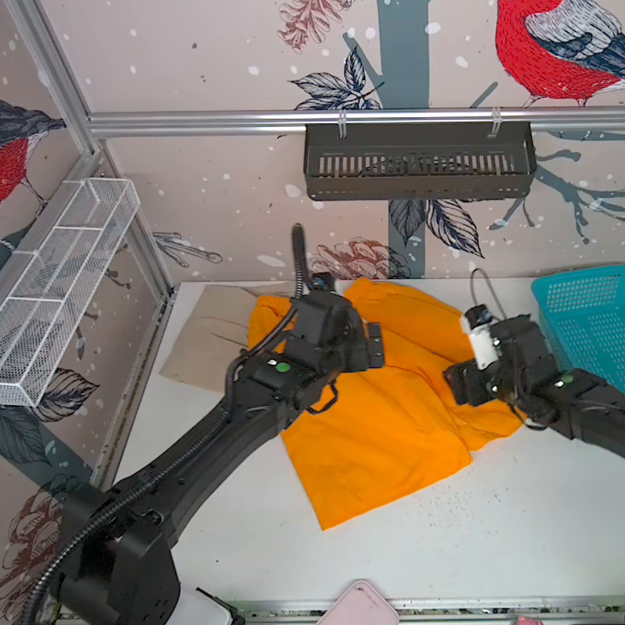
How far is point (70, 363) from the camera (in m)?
0.949
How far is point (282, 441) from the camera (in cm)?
95.4
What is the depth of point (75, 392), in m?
0.937
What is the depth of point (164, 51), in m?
0.889
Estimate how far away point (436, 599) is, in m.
0.807
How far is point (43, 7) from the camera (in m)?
0.808
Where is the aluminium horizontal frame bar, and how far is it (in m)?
(621, 120), 0.952 m
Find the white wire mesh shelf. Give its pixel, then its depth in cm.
(11, 363), 70.6 cm
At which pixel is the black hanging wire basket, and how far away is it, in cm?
(495, 158), 95.3 cm
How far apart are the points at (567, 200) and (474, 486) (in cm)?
62.8
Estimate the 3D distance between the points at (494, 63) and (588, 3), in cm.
16.5
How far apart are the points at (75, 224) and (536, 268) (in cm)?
96.1
